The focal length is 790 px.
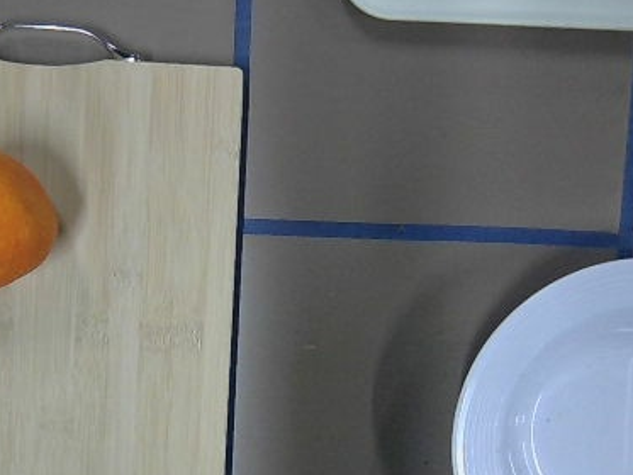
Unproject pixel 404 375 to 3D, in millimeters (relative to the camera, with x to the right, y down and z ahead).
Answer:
(55, 87, 498)

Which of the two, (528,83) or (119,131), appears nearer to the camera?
(119,131)

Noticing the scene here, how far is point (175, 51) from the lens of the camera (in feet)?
1.540

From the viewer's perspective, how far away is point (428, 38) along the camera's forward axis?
1.578 ft

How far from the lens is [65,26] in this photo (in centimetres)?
46.1

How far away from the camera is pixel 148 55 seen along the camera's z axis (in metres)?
0.468

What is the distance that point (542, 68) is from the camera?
0.488m

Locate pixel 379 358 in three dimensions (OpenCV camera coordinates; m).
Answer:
(0.039, 0.076, 0.496)

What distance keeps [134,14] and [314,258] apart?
0.599 ft

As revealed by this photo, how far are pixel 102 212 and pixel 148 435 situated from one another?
0.138 metres

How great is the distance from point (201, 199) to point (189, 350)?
91mm

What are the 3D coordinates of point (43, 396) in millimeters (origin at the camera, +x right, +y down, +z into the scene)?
(-165, 96, 464)

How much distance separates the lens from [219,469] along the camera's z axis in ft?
1.571

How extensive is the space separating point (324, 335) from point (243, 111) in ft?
0.482

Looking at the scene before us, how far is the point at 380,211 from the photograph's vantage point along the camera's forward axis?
0.488 metres

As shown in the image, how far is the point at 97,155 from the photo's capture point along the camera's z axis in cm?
45.6

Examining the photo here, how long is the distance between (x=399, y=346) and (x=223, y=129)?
173 millimetres

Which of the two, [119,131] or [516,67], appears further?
[516,67]

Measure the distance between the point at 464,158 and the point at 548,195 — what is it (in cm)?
5.8

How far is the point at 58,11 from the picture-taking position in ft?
1.515
